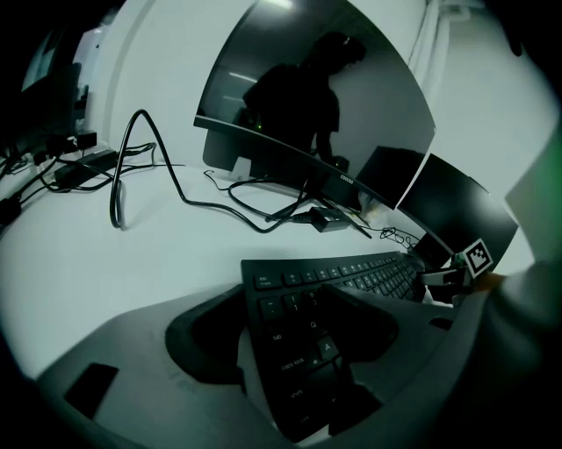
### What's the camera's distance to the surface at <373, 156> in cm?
26.1 cm

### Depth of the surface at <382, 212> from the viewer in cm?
42.9 cm

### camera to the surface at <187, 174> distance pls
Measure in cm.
24.0 cm

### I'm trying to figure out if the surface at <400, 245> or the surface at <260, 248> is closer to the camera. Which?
The surface at <260, 248>

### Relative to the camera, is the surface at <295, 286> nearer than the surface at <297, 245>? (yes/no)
Yes

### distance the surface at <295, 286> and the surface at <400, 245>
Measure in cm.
62.0 cm

